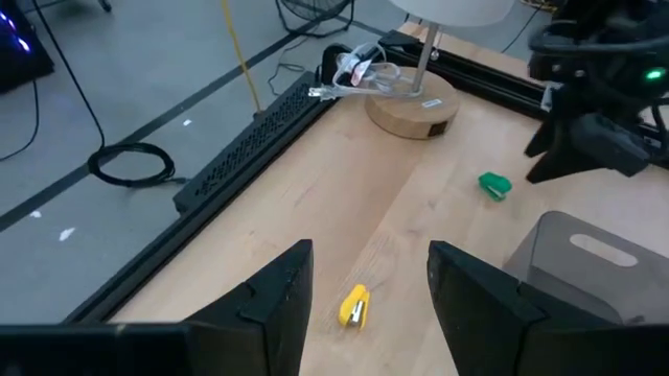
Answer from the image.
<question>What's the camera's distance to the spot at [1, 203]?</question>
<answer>The depth is 1333 millimeters.</answer>
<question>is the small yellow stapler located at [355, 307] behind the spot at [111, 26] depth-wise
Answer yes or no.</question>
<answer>No</answer>
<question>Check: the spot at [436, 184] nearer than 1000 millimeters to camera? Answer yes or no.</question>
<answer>Yes</answer>
